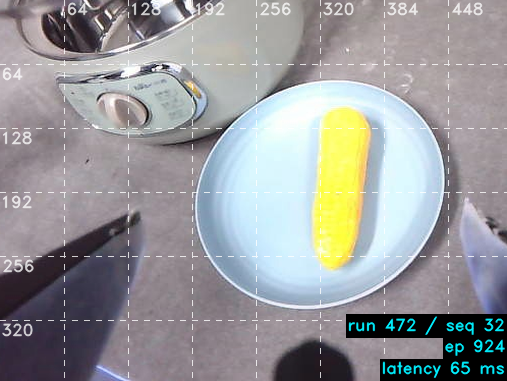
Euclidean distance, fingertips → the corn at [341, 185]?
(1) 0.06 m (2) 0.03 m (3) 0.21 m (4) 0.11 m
3
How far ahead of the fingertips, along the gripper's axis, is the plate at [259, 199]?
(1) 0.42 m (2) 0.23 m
2
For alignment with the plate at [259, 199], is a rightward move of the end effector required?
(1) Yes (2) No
2
